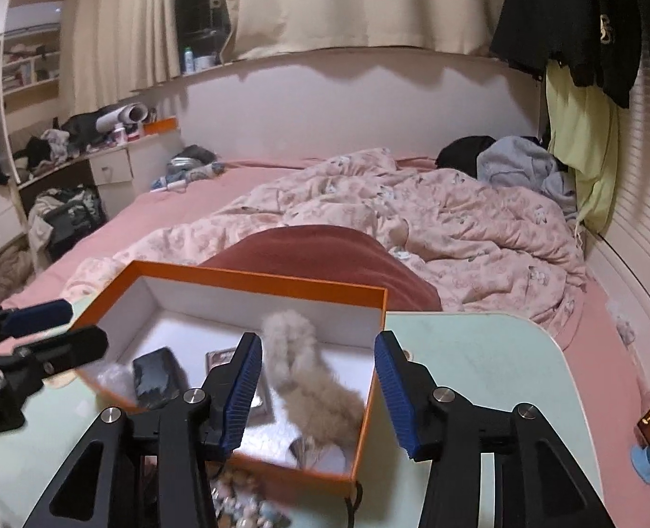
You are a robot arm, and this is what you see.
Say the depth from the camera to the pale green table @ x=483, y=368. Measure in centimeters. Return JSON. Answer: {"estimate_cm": 20.7}
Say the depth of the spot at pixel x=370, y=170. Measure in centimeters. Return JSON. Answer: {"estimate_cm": 106.7}
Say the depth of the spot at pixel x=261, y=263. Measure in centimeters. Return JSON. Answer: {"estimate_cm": 32.5}
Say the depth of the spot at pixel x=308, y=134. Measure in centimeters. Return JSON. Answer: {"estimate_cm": 128.8}
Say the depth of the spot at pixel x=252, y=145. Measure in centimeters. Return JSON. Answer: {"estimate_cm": 138.4}
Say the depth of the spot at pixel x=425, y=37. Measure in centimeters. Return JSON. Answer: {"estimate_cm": 86.2}
